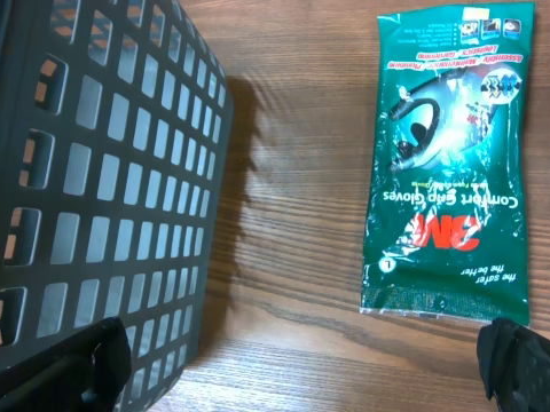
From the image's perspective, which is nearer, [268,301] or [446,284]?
[446,284]

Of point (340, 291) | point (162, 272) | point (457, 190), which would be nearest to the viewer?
point (162, 272)

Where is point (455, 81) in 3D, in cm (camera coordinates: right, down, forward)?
(16.6, -11.5, 32.7)

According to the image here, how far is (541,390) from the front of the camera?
70mm

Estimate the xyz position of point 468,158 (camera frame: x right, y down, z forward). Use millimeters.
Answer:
(172, -42, 316)

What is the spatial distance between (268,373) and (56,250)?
254mm

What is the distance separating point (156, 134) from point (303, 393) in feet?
0.899

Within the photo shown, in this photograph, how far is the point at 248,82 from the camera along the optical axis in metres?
0.421

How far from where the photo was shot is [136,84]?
242mm

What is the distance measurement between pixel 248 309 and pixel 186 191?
0.146 metres

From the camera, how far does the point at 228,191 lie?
0.413 m

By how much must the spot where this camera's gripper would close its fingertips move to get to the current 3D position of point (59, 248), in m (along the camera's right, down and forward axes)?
(-0.115, -0.012, 0.100)

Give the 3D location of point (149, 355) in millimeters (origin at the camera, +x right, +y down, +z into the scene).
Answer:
(-95, 114, 292)

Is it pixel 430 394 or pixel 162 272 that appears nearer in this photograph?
pixel 162 272

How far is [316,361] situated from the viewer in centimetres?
36.0

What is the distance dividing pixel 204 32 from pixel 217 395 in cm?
40.8

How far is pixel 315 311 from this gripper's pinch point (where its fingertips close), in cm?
28.2

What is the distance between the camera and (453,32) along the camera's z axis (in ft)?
1.093

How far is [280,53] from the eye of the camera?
1.354ft

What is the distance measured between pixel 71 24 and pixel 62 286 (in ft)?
0.429

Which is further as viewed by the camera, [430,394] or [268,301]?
[268,301]

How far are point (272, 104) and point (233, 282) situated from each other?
0.642 feet

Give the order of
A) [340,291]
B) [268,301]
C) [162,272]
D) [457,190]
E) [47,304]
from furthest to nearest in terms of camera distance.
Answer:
[268,301], [340,291], [457,190], [162,272], [47,304]

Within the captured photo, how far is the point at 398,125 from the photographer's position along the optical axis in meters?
0.344

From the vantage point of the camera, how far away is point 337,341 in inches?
13.98

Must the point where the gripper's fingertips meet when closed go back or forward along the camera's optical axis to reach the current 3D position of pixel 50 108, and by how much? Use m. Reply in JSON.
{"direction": "forward", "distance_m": 0.090}

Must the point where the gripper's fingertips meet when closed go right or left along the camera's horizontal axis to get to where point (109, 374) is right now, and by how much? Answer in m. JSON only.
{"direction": "left", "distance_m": 0.047}
